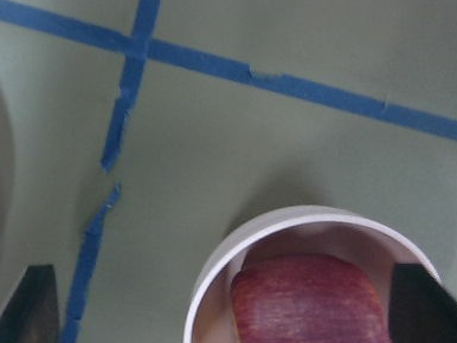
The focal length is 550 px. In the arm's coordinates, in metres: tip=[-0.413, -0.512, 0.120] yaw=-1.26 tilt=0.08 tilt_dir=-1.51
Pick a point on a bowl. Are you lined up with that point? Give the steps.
Bowl: pixel (346, 235)
Going straight down, the gripper lands at: (191, 169)
Gap right in the picture ≈ 0.075 m
Gap up in the picture ≈ -0.034 m
Picture right, in the arm's axes = (cos(yaw), sin(yaw)) = (cos(-1.26), sin(-1.26)) = (0.306, -0.952)
Picture up, in the arm's axes = (-sin(yaw), cos(yaw)) = (0.952, 0.306)
Move = gap right · picture right + gap up · picture up = 0.075 · (0.306, -0.952) + (-0.034) · (0.952, 0.306) = (-0.009, -0.082) m
Target = tip + move = (-0.413, -0.512) + (-0.009, -0.082) = (-0.422, -0.594) m
Length of the move = √((-0.009)² + (-0.082)²) = 0.082 m
Lined up (within 0.02 m)? 0.082 ≥ 0.02, so no
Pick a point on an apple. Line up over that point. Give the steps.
Apple: pixel (307, 310)
Going straight down, the gripper lands at: (191, 169)
Gap right in the picture ≈ 0.048 m
Gap up in the picture ≈ -0.054 m
Picture right, in the arm's axes = (cos(yaw), sin(yaw)) = (cos(-1.26), sin(-1.26)) = (0.306, -0.952)
Picture up, in the arm's axes = (-sin(yaw), cos(yaw)) = (0.952, 0.306)
Move = gap right · picture right + gap up · picture up = 0.048 · (0.306, -0.952) + (-0.054) · (0.952, 0.306) = (-0.037, -0.062) m
Target = tip + move = (-0.413, -0.512) + (-0.037, -0.062) = (-0.450, -0.574) m
Length of the move = √((-0.037)² + (-0.062)²) = 0.072 m
Lined up already (within 0.02 m)? 0.072 ≥ 0.02, so no
